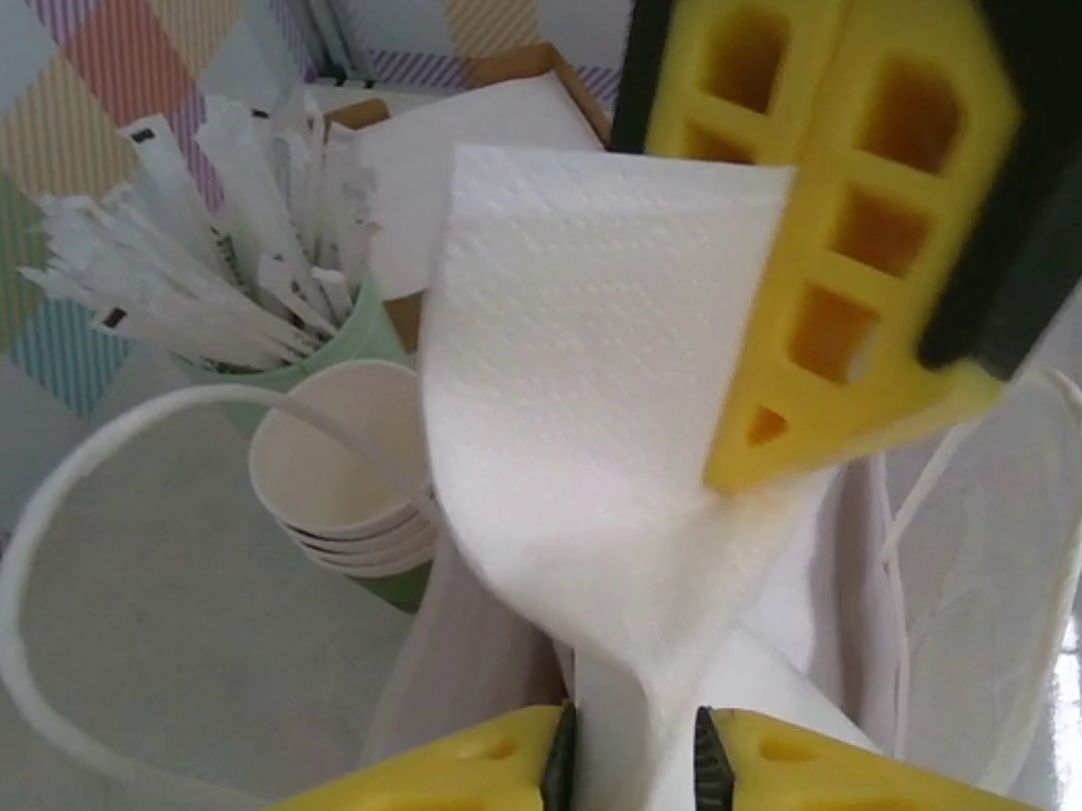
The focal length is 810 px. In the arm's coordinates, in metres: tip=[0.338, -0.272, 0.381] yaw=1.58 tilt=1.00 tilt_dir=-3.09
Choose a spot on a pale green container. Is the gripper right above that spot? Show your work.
Pale green container: pixel (367, 338)
Spot straight below the gripper: (639, 750)
Error right in the picture ≈ -0.151 m
Error up in the picture ≈ 0.243 m
Picture right, in the arm's axes = (cos(yaw), sin(yaw)) = (cos(1.58), sin(1.58)) = (-0.009, 1.000)
Picture up, in the arm's axes = (-sin(yaw), cos(yaw)) = (-1.000, -0.009)
Move = error right × picture right + error up × picture up = -0.151 × (-0.009, 1.000) + 0.243 × (-1.000, -0.009) = (-0.242, -0.153) m
Goal = tip + move = (0.338, -0.272) + (-0.242, -0.153) = (0.096, -0.425) m
Length of the move = √((-0.242)² + (-0.153)²) = 0.286 m
Lined up (within 0.02 m)? 0.286 ≥ 0.02, so no
